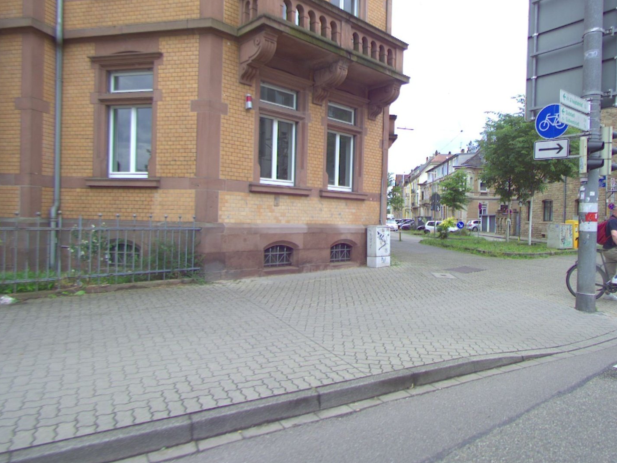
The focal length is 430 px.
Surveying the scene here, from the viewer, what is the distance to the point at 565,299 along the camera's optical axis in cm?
766

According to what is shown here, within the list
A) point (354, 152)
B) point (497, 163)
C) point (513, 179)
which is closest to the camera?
point (354, 152)

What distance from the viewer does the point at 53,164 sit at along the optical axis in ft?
30.4

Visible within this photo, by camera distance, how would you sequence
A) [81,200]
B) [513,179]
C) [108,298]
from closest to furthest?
[108,298], [81,200], [513,179]

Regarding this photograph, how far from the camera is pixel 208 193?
8.37m

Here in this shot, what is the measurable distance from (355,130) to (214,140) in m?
4.08

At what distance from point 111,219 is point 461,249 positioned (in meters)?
13.0

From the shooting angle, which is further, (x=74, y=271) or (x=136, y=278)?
(x=136, y=278)

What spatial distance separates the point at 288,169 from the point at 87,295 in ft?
16.5

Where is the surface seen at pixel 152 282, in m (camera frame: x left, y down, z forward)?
(2.67, 0.84, 7.66)

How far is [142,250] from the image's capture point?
7715 millimetres

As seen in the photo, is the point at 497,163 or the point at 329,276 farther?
the point at 497,163

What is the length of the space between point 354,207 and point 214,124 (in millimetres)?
4234

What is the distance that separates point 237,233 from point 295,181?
6.68 feet

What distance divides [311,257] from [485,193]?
60.0 meters

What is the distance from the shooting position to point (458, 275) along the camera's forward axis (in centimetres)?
982

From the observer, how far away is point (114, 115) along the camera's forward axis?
11126 mm

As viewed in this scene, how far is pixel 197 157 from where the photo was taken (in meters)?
8.38

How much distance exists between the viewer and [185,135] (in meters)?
8.46

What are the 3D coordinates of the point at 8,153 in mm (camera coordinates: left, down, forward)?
(5889, -1483, 8948)

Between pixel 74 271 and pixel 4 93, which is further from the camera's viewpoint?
pixel 4 93

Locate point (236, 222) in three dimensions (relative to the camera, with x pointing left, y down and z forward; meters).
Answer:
(1.43, -0.18, 8.80)

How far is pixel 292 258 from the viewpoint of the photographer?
9.88 metres
